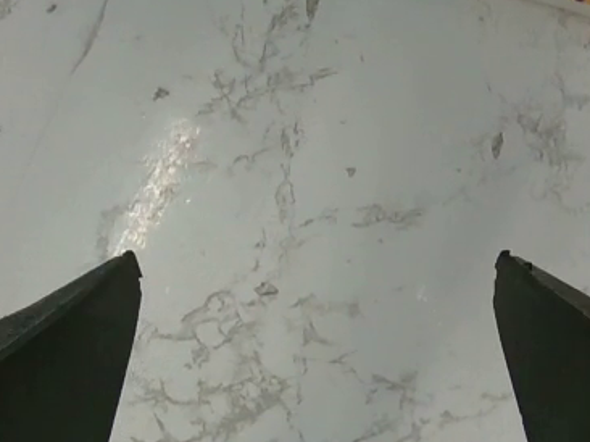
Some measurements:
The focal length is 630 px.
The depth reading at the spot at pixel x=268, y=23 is 351 millimeters.
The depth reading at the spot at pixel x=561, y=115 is 330 millimeters.
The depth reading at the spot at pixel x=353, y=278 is 352 millimeters.
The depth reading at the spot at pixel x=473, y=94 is 336 millimeters.
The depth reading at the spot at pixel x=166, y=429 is 374 millimeters.
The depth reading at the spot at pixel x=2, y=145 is 380 millimeters.
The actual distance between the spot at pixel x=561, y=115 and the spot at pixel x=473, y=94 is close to 49 millimeters.
